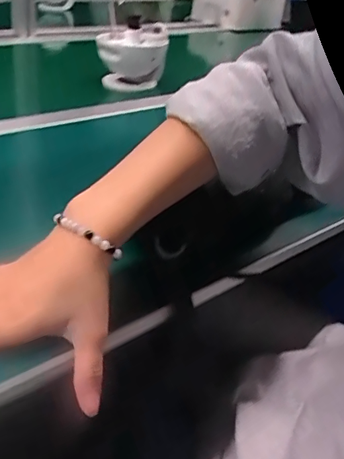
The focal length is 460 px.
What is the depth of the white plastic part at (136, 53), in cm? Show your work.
Endpoints: (95, 43), (169, 43)
True size ≈ 12.9 cm
Size in pixels = 169 - 95 = 74 px
Depth = focal length × true size / size in pixels = 460 × 12.9 / 74 = 80.2 cm
